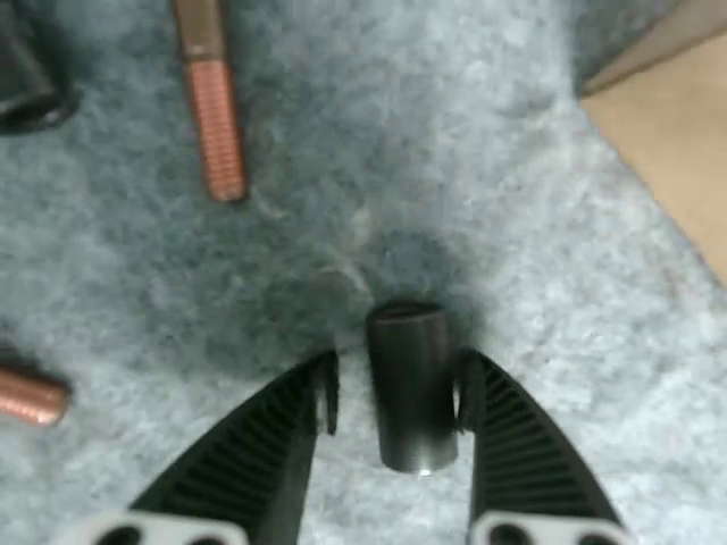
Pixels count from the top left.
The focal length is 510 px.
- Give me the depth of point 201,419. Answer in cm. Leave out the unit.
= 11.6
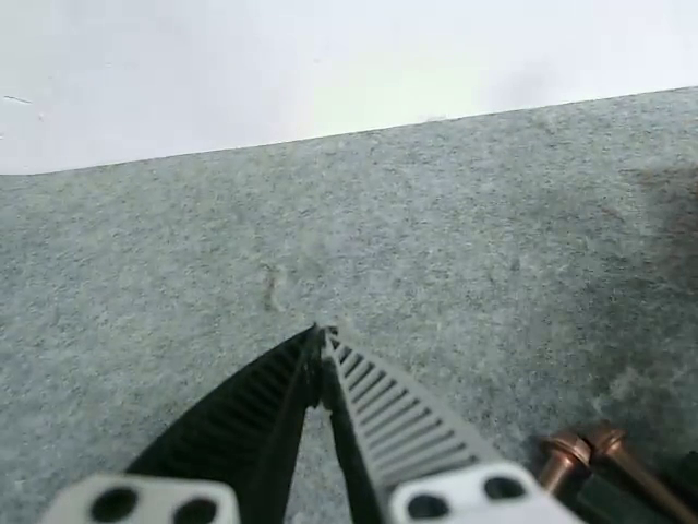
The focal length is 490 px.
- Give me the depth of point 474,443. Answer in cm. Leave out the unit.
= 8.7
